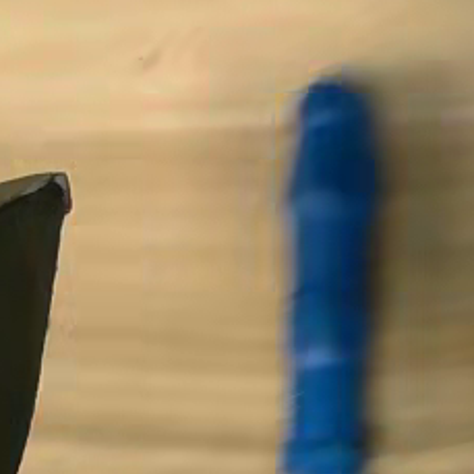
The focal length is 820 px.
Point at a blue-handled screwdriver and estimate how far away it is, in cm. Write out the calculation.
Position in the image: (332, 292)
Edges: (287, 330), (372, 332)
Apparent size = sqrt((372 - 287)**2 + (332 - 330)**2) = 85 px
True size ~ 1.9 cm
Depth = focal length * true size / apparent size = 820 * 1.9 / 85 = 18.3 cm
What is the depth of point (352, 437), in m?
0.167
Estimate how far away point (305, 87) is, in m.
0.209
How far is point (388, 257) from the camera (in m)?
0.188
